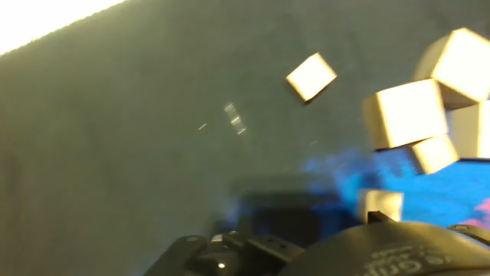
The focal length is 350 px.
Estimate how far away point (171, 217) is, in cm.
34.2
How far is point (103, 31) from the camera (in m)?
0.351
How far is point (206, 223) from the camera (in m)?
0.343
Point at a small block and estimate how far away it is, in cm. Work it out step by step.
Location: (310, 75)
Endpoints: (300, 65), (322, 90)
Size in pixels = √((322 − 300)² + (90 − 65)²) = 33 px
Physical size ≈ 3.1 cm
Distance = focal length × physical size ÷ size in pixels = 350 × 3.1 ÷ 33 = 32.9 cm
